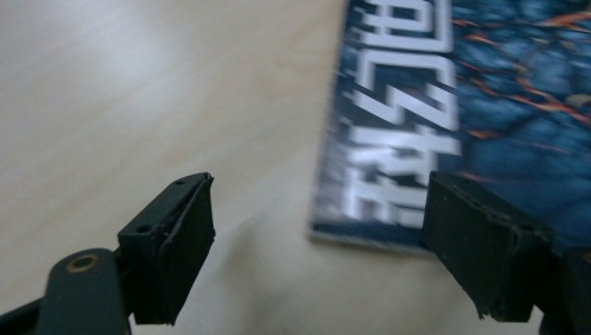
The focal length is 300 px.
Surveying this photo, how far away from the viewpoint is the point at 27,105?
0.529ft

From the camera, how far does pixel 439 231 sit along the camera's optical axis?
0.09 m

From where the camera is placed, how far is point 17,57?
0.590 ft

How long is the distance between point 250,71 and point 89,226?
10.3 centimetres

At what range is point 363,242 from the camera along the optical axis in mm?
112

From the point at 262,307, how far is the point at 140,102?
11.8cm

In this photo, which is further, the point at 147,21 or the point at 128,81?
the point at 147,21

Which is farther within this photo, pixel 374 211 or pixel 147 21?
pixel 147 21

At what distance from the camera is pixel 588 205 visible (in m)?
0.10

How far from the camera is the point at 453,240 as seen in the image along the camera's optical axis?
3.12 inches

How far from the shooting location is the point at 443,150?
0.390ft

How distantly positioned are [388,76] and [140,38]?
0.475 ft

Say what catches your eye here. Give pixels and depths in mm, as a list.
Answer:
- magazine [488, 105]: 126 mm

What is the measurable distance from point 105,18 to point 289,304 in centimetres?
20.3

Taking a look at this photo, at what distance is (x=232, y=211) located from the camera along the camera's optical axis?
0.12 metres

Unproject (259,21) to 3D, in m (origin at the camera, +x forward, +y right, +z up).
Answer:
(0.176, -0.021, 0.085)

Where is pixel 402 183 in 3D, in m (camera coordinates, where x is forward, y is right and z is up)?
(0.118, 0.041, -0.006)

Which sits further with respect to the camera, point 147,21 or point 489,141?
point 147,21
